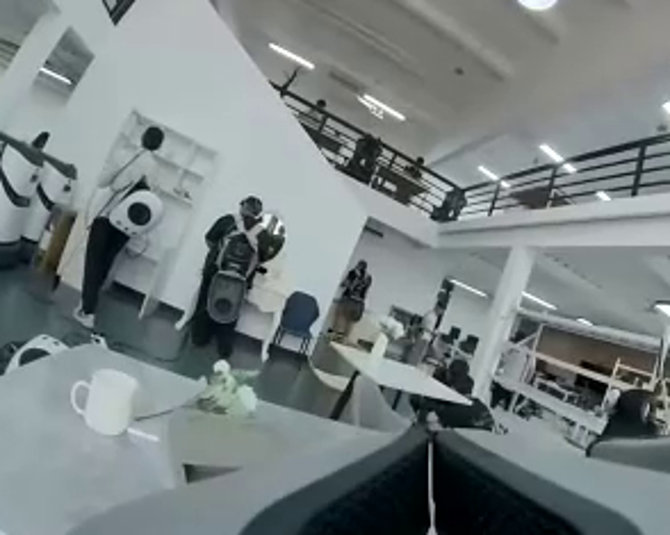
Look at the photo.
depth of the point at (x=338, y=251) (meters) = 4.44
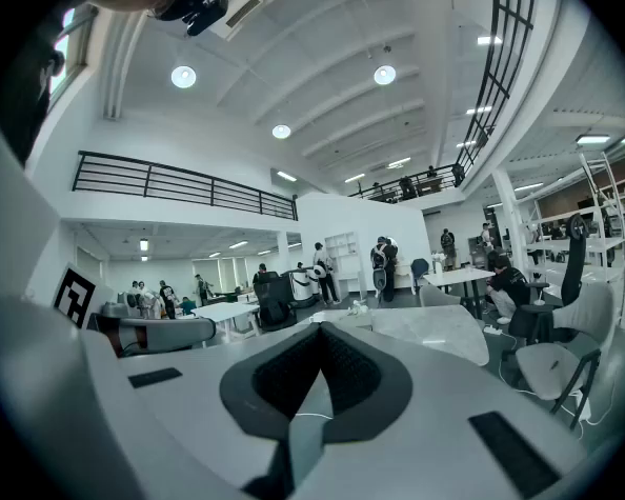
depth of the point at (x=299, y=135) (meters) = 5.38
